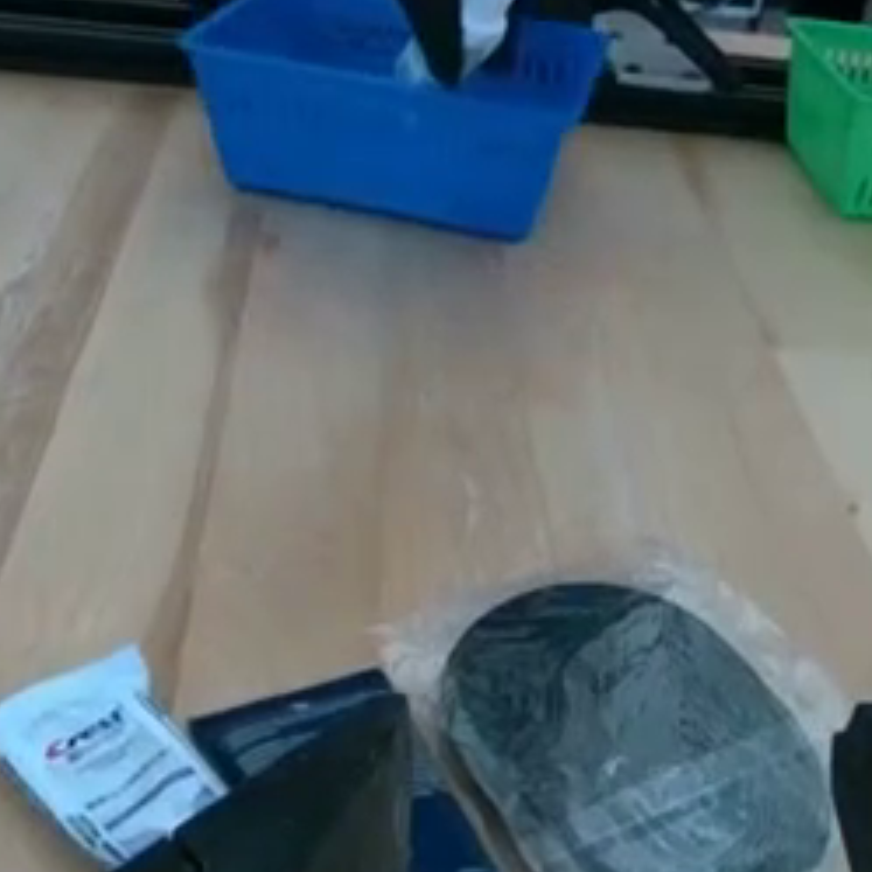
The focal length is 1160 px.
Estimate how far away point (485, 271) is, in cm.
42.6
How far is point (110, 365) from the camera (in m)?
0.350
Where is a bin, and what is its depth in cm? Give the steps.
Location: (393, 113)
Endpoints: (190, 60), (564, 136)
Size in pixels = sqrt((564 - 190)^2 + (136 - 60)^2) = 382 px
Real size ≈ 13.8 cm
Depth = focal length * real size / size in pixels = 1160 * 13.8 / 382 = 41.9 cm
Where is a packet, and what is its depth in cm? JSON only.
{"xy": [632, 744], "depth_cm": 25.4}
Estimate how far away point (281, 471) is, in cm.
32.2
